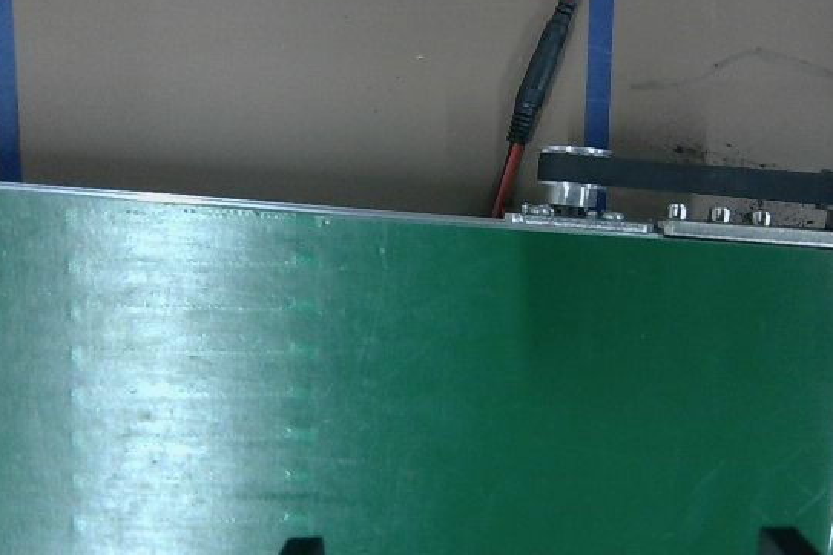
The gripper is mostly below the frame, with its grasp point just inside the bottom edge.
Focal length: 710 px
Distance from the fingertips to the belt at (448,422): nine centimetres.
